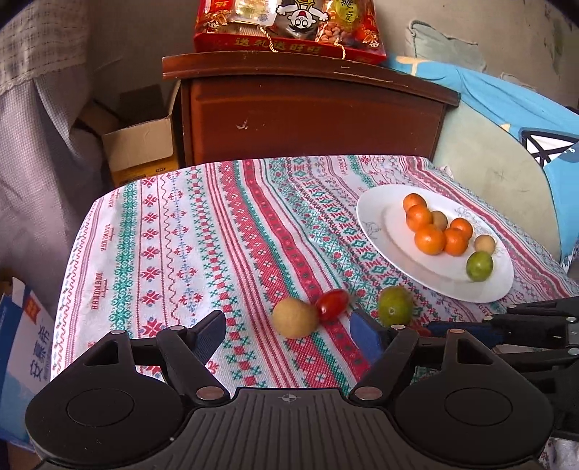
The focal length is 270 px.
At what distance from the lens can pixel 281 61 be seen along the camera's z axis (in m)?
0.259

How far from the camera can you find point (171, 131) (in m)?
0.387

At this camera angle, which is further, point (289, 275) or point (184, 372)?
point (289, 275)

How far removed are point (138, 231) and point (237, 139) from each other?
0.552 ft

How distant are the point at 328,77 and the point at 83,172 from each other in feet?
1.306

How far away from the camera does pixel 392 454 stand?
37mm

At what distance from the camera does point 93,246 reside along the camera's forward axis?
0.218 meters

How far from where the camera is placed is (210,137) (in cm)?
30.7

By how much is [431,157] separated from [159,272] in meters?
0.520

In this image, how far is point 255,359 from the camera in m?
0.162

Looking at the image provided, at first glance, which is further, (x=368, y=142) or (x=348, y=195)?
(x=368, y=142)

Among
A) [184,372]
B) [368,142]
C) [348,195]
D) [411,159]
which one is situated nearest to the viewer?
[184,372]

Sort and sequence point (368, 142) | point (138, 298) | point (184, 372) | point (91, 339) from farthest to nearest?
point (368, 142), point (138, 298), point (91, 339), point (184, 372)

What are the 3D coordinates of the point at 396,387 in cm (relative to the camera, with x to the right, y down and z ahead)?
(2.8, 3.7, 6.2)

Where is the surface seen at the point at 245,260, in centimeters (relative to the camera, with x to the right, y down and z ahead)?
(-3.8, 0.9, 22.5)

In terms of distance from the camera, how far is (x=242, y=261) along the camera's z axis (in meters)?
0.223

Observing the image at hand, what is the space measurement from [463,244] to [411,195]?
3.39 inches

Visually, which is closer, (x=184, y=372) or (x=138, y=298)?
(x=184, y=372)

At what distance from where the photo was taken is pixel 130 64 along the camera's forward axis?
467 millimetres

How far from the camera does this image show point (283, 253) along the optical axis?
23.8cm

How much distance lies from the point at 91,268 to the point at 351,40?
1.973 feet

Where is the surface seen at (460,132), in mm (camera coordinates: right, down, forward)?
(323, -222, 402)

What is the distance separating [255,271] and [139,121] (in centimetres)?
61.6
